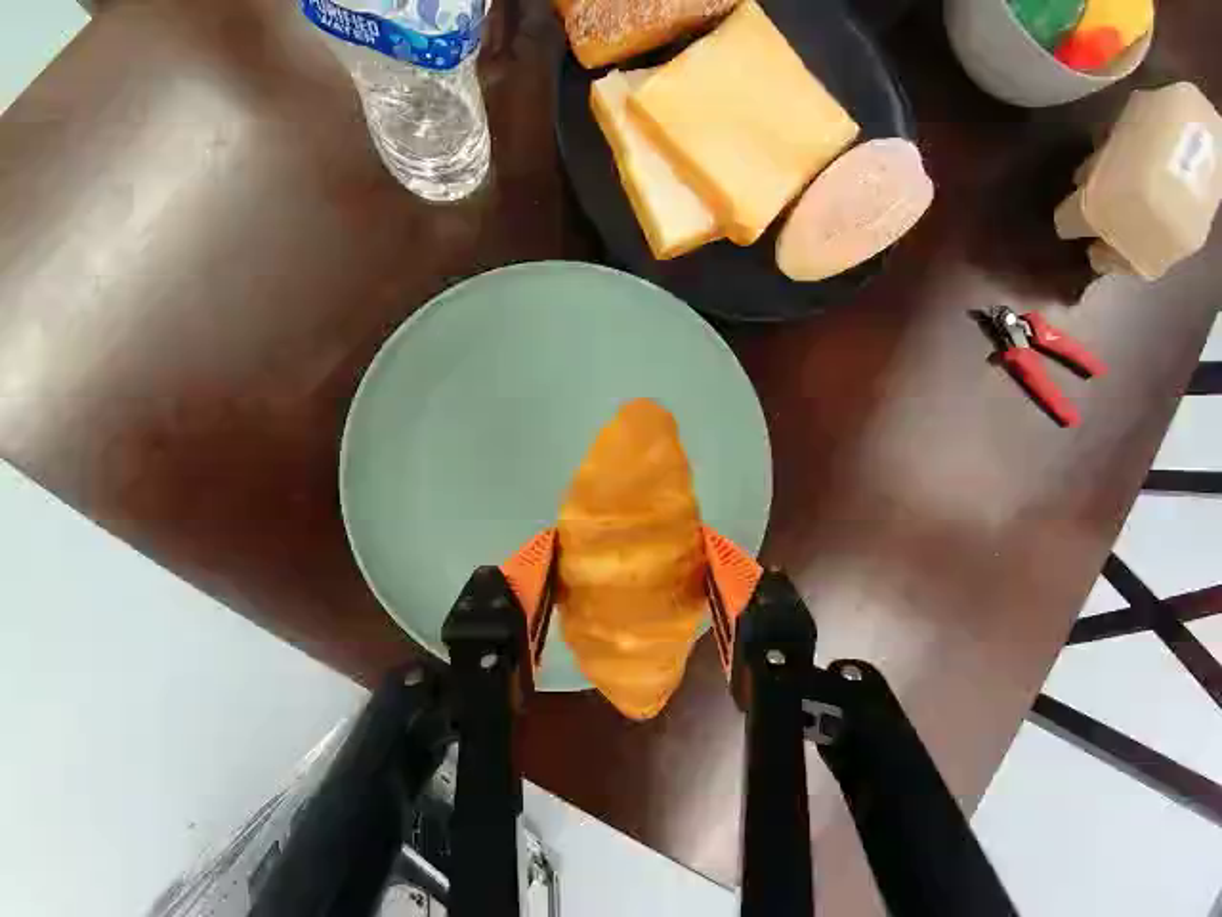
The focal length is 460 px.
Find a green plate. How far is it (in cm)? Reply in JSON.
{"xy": [449, 430], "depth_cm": 26.5}
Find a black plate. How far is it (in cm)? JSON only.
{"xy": [736, 291], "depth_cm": 30.9}
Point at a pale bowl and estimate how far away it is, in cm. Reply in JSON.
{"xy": [997, 54], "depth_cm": 30.0}
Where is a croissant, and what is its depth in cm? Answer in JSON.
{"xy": [631, 558], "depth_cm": 16.4}
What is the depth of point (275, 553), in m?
0.257
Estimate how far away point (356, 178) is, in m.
0.269
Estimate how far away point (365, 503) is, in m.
0.250
